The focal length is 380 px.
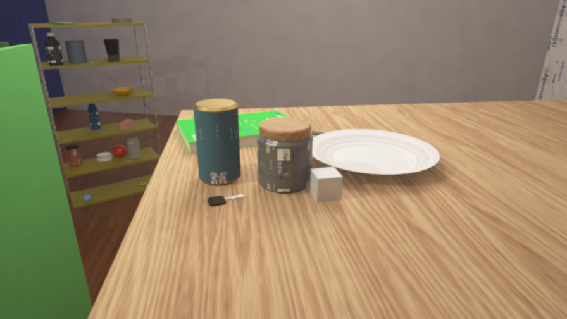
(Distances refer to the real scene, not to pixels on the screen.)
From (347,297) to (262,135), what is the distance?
26.1 cm

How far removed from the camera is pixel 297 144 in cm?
53.3

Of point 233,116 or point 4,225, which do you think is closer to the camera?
point 233,116

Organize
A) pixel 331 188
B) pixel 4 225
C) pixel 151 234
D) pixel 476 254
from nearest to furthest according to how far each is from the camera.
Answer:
pixel 476 254 → pixel 151 234 → pixel 331 188 → pixel 4 225

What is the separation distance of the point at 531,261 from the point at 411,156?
0.297 m

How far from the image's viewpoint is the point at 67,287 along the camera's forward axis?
3.430 feet

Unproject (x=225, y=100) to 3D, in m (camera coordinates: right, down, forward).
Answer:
(-0.088, -0.089, 0.582)

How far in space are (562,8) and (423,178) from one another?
81.71 inches

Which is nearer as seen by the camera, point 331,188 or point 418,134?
point 331,188

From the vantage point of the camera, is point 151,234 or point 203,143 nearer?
point 151,234

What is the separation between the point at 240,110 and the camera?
1.014m

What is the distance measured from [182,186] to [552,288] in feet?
1.559

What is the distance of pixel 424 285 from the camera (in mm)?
379

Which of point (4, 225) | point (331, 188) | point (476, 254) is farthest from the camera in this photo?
point (4, 225)

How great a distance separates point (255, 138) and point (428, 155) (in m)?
0.320

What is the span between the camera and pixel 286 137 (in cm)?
52.8

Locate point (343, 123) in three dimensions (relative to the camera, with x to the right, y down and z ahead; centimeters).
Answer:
(14.3, -8.6, 90.8)

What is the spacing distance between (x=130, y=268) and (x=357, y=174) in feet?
1.220

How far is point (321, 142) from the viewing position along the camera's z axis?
724 millimetres

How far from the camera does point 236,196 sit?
0.547m

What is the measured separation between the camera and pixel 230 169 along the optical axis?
1.904 feet

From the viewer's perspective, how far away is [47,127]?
0.976 m

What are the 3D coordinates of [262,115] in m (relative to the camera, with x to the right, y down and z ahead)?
(-0.047, -0.101, 0.879)
